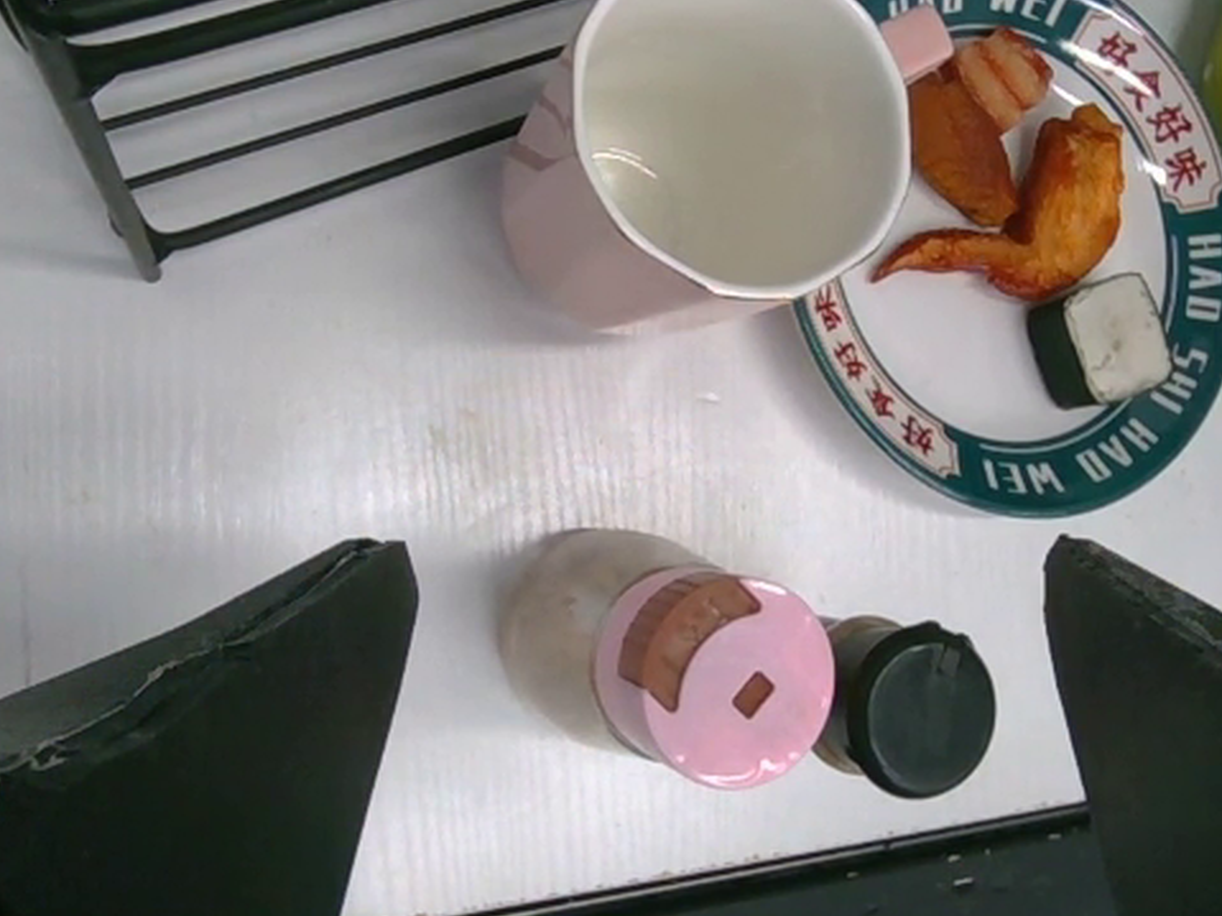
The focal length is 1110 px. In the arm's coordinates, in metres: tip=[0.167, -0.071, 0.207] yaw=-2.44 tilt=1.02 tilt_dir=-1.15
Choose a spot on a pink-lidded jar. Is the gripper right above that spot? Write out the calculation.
Pink-lidded jar: pixel (662, 654)
Going straight down, the gripper lands at: (462, 542)
Offset right in the image ≈ 0.025 m
Offset up in the image ≈ -0.023 m
Image right, in the arm's axes = (cos(yaw), sin(yaw)) = (cos(-2.44), sin(-2.44)) = (-0.764, -0.645)
Image up, in the arm's axes = (-sin(yaw), cos(yaw)) = (0.645, -0.764)
Move = offset right · image right + offset up · image up = 0.025 · (-0.764, -0.645) + (-0.023) · (0.645, -0.764) = (-0.034, 0.001) m
Target = tip + move = (0.167, -0.071) + (-0.034, 0.001) = (0.133, -0.070) m
Length of the move = √((-0.034)² + 0.001²) = 0.034 m
Lined up (within 0.02 m)? 0.034 ≥ 0.02, so no
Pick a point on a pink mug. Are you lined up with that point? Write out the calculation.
Pink mug: pixel (707, 156)
Going straight down, the gripper lands at: (462, 542)
Offset right in the image ≈ 0.059 m
Offset up in the image ≈ 0.110 m
Image right, in the arm's axes = (cos(yaw), sin(yaw)) = (cos(-2.44), sin(-2.44)) = (-0.764, -0.645)
Image up, in the arm's axes = (-sin(yaw), cos(yaw)) = (0.645, -0.764)
Move = offset right · image right + offset up · image up = 0.059 · (-0.764, -0.645) + 0.110 · (0.645, -0.764) = (0.026, -0.122) m
Target = tip + move = (0.167, -0.071) + (0.026, -0.122) = (0.193, -0.193) m
Length of the move = √(0.026² + (-0.122)²) = 0.125 m
Lined up (within 0.02 m)? 0.125 ≥ 0.02, so no
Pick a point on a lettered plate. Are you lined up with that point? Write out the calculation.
Lettered plate: pixel (919, 335)
Going straight down, the gripper lands at: (462, 542)
Offset right in the image ≈ 0.152 m
Offset up in the image ≈ 0.070 m
Image right, in the arm's axes = (cos(yaw), sin(yaw)) = (cos(-2.44), sin(-2.44)) = (-0.764, -0.645)
Image up, in the arm's axes = (-sin(yaw), cos(yaw)) = (0.645, -0.764)
Move = offset right · image right + offset up · image up = 0.152 · (-0.764, -0.645) + 0.070 · (0.645, -0.764) = (-0.071, -0.152) m
Target = tip + move = (0.167, -0.071) + (-0.071, -0.152) = (0.096, -0.223) m
Length of the move = √((-0.071)² + (-0.152)²) = 0.168 m
Lined up (within 0.02 m)? 0.168 ≥ 0.02, so no
